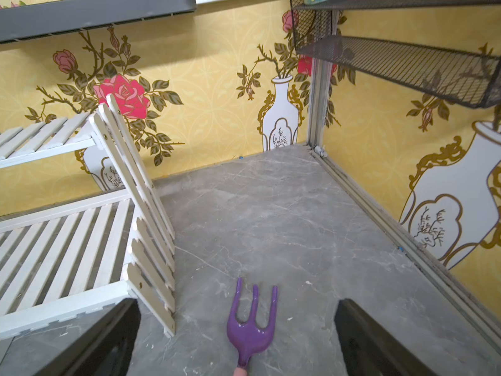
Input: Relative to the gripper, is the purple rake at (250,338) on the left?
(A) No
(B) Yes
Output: A
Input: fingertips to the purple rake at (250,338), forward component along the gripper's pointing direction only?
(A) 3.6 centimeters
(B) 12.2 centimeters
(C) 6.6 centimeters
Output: B
